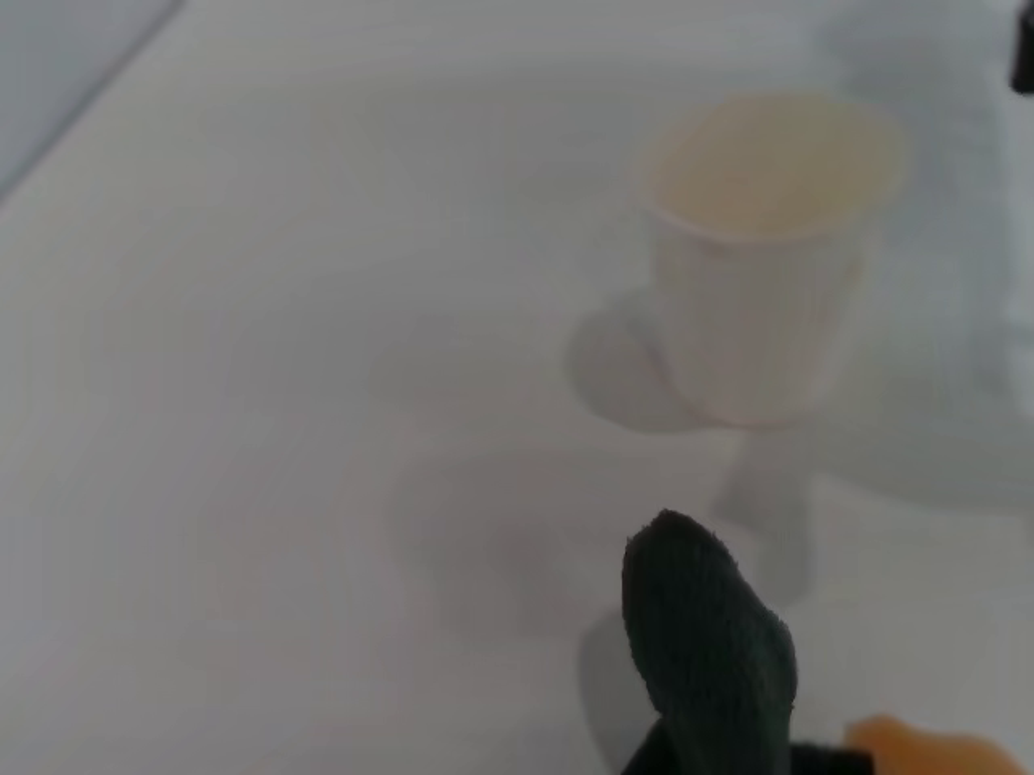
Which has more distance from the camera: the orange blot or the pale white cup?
the pale white cup
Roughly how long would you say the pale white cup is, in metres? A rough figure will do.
0.10 meters
